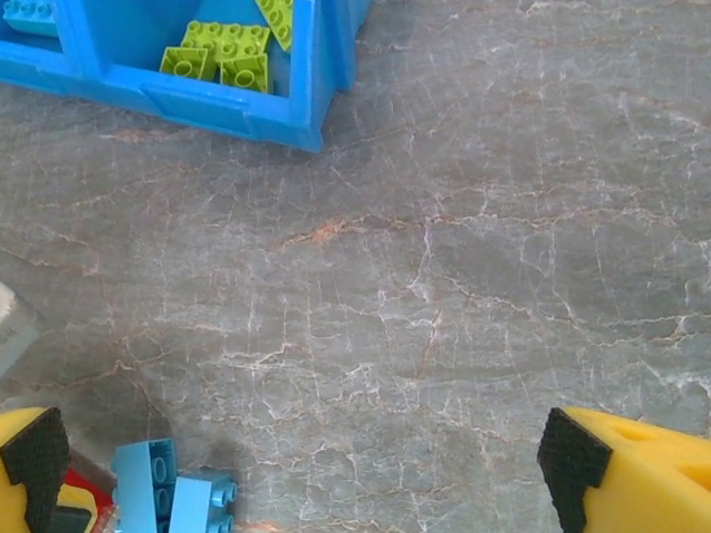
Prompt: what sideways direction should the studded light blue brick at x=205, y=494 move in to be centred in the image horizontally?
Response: Right.

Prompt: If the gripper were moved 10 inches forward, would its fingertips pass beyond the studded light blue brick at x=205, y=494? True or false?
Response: True.

